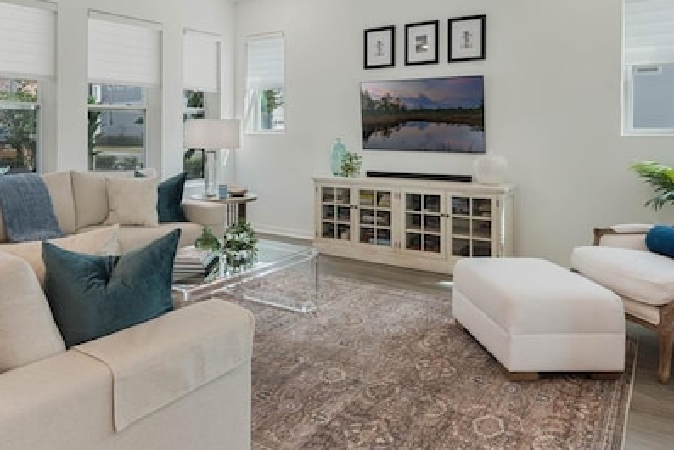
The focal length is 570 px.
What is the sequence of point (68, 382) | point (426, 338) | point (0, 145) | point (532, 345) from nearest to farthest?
point (68, 382) → point (532, 345) → point (426, 338) → point (0, 145)

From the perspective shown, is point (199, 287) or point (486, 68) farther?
point (486, 68)

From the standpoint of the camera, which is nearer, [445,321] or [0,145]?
[445,321]

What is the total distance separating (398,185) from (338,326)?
2118 millimetres

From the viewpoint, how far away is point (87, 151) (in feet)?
17.1

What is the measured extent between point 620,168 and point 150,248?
4238 mm

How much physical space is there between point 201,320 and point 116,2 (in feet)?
15.2

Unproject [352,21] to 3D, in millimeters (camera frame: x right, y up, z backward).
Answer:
(153, 2189, -5992)

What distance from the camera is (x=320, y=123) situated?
6338mm

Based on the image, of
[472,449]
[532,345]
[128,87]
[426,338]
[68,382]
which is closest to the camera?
[68,382]

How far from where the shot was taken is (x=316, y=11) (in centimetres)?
619

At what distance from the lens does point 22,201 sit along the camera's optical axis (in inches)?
149

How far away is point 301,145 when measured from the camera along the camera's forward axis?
6.49m

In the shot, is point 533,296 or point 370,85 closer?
point 533,296

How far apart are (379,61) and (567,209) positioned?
2.29 m

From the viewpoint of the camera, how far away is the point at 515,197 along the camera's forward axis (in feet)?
17.3

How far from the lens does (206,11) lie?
6336 millimetres

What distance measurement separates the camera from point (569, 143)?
5.02m

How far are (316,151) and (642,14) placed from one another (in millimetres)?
3255

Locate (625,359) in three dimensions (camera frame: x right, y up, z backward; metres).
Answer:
(1.54, -0.71, -3.37)

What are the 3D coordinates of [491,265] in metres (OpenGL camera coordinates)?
(0.89, -0.23, -3.53)

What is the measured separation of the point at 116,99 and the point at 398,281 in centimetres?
336

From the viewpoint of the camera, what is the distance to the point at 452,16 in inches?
213
